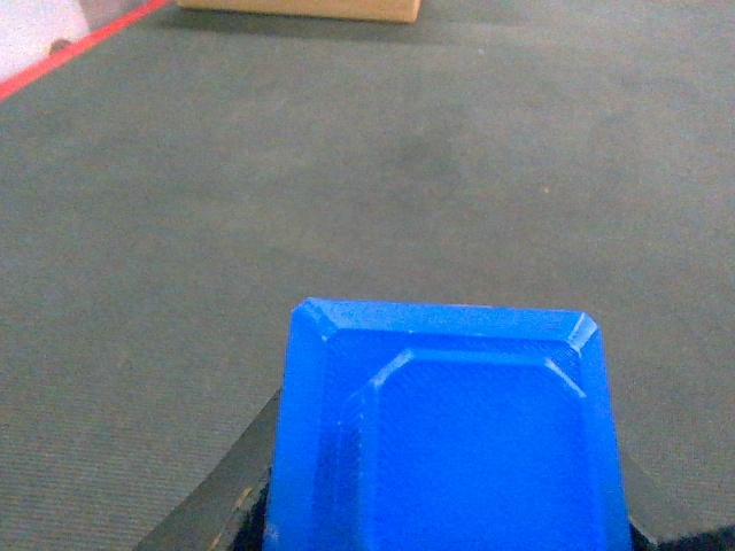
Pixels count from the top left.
The spot at <275, 443> or the spot at <71, 512>, farther from camera?
Answer:
The spot at <71, 512>.
How far is the spot at <253, 482> from where the picture was taken?
Answer:
Approximately 6.4 centimetres.
I want the one farther from the camera, the spot at <586, 447> or the spot at <66, 225>.
Answer:
The spot at <66, 225>.
How far do you reckon the spot at <275, 443> is from the spot at <401, 92>?
Answer:
Approximately 64.2 centimetres.
What's the depth to the spot at <524, 240>?
Answer:
Approximately 40.5 centimetres.
I'd like the distance from the camera to the spot at <401, 92>.
Answer:
Approximately 63.7 centimetres.
